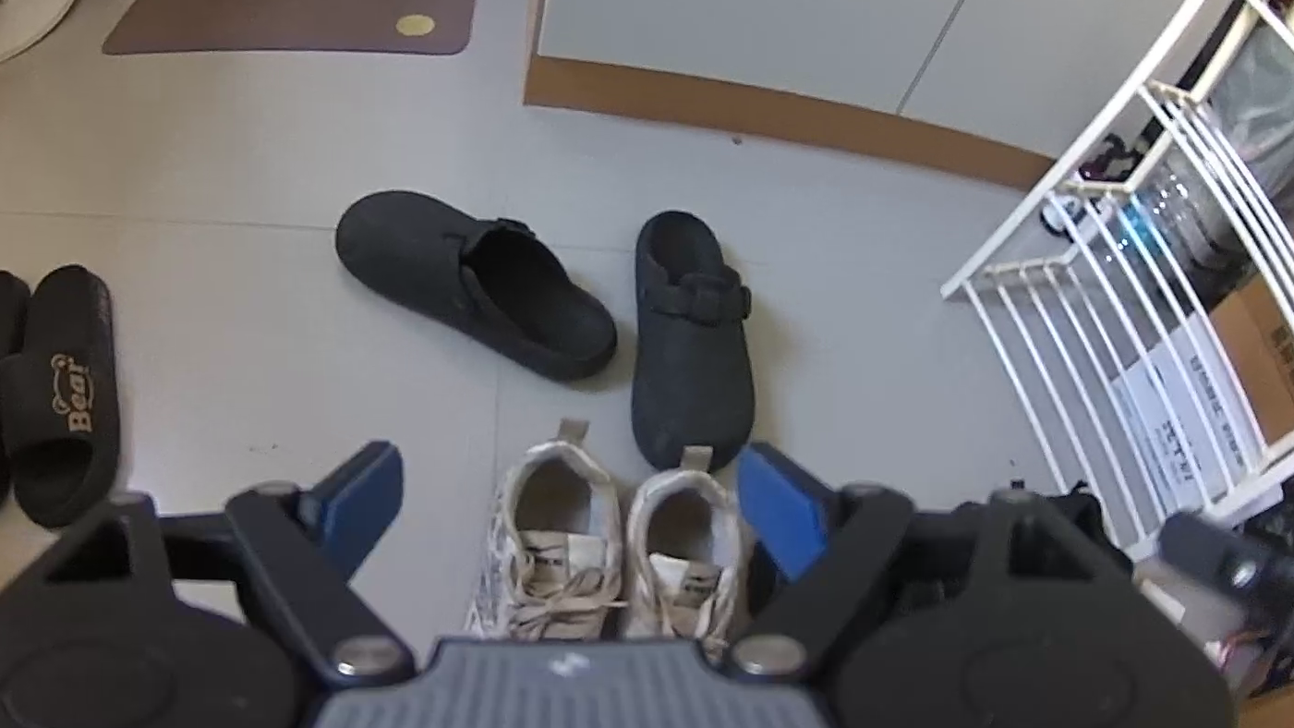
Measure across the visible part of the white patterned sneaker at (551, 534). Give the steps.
Actual size ≈ 9.5 cm
Edge pixels: (492, 520), (621, 551)
Size in pixels = √((621 − 492)² + (551 − 520)²) = 133 px
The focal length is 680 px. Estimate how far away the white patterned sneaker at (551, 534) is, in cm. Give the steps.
Depth = focal length × actual size ÷ size in pixels = 680 × 9.5 ÷ 133 = 48.6 cm
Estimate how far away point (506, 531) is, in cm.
45.8
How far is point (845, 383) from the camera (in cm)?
68.8
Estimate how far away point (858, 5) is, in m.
0.694
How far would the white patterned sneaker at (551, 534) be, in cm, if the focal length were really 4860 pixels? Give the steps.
Depth = focal length × actual size ÷ size in pixels = 4860 × 9.5 ÷ 133 = 347.1 cm
